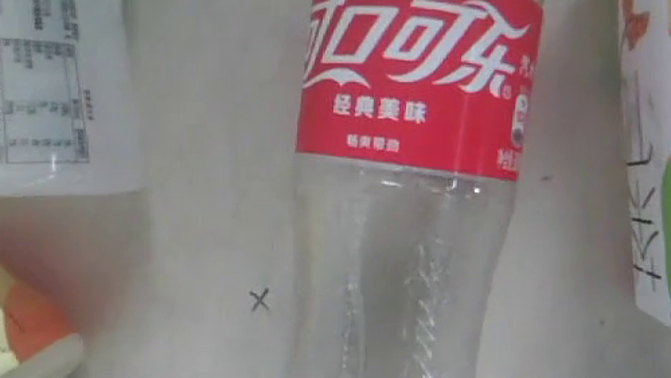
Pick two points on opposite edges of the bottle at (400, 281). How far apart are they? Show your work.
True size ≈ 6.5 cm
Opposite edges: (299, 269), (489, 292)
Apparent size = √((489 - 299)² + (292 - 269)²) = 191 px
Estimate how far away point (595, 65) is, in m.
0.208
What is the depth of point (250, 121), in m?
0.222
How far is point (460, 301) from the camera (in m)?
0.217
